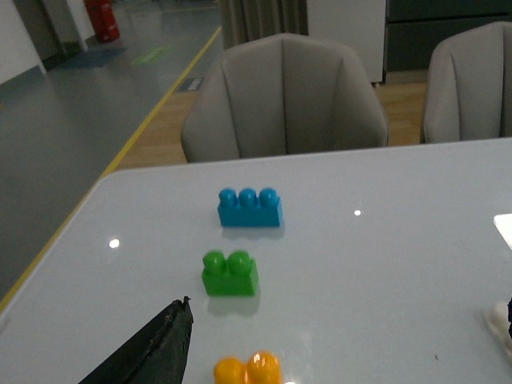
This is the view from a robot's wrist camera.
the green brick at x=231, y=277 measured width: 6.7 centimetres
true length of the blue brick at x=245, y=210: 9.7 centimetres
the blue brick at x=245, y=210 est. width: 6.0 centimetres
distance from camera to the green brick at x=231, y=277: 47.8 centimetres
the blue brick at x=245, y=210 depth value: 59.7 centimetres
